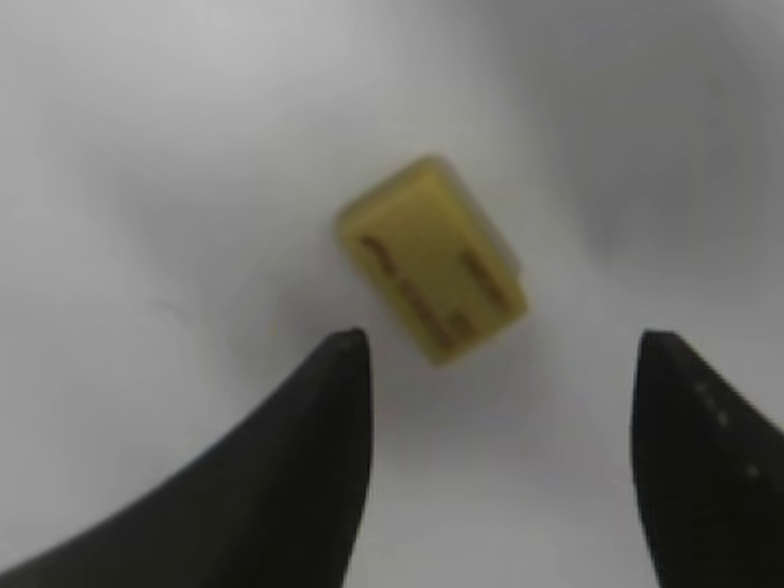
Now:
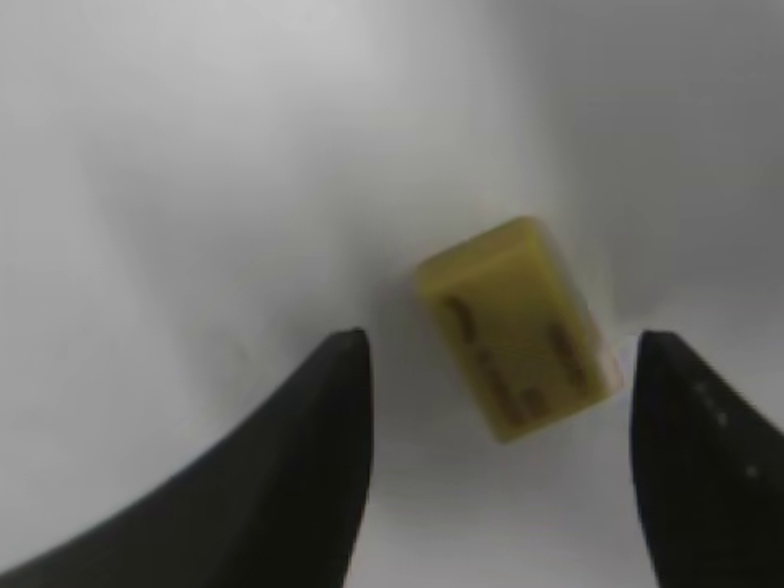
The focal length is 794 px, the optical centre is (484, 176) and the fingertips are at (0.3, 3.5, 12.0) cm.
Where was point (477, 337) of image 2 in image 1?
[396, 270]
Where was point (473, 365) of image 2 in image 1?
[397, 296]
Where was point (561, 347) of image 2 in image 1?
[475, 270]
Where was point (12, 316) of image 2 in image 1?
out of view
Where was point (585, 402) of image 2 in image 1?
[505, 320]
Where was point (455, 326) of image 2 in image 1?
[374, 262]
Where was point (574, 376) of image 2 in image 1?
[492, 296]
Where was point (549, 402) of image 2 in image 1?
[474, 323]
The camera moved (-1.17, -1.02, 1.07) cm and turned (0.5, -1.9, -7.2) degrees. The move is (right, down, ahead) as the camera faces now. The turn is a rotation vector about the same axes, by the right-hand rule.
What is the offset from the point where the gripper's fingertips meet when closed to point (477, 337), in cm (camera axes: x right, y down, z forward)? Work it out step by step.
Same point in image 1: (396, 270)
Lens distortion: small
Corrected for the turn = (396, 270) rotated by (-0.5, 1.9, 7.2) degrees = (411, 267)
Shift in y = 267 − 337 = -70 px
Pixels from centre = 267 − 176 = 91 px
Depth = (focal length × move down − pixels from centre × move ahead) / shift = (794 × (-1.02) − 91 × 1.07) / (-70) = (-809.88 − 97.37) / (-70) = -907.25 / (-70) = 13.0 cm
Right of the camera = (x − centre x) × depth / focal length = (477 − 484) × 13.0 / 794 = -0.1 cm
Down from the camera = (y − centre y) × depth / focal length = (337 − 176) × 13.0 / 794 = 2.6 cm
Offset = (right, down, depth) − fingertips = (-0.1, 2.6, 13.0) − (0.3, 3.5, 12.0) = (-0.4, -0.9, 1.0) cm
Is that point where the fingertips would close? maybe
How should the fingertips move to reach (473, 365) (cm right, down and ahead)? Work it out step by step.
Same point in image 1: (397, 296)
Lens distortion: small
Corrected for the turn = (397, 296) rotated by (-0.5, 1.9, 7.2) degrees = (409, 292)
Shift in y = 292 − 365 = -73 px
Pixels from centre = 292 − 176 = 116 px
Depth = (focal length × move down − pixels from centre × move ahead) / shift = (794 × (-1.02) − 116 × 1.07) / (-73) = (-809.88 − 124.12) / (-73) = -934 / (-73) = 12.8 cm
Right of the camera = (x − centre x) × depth / focal length = (473 − 484) × 12.8 / 794 = -0.2 cm
Down from the camera = (y − centre y) × depth / focal length = (365 − 176) × 12.8 / 794 = 3.0 cm
Offset = (right, down, depth) − fingertips = (-0.2, 3.0, 12.8) − (0.3, 3.5, 12.0) = (-0.5, -0.5, 0.8) cm
Is that point where the fingertips would close? maybe
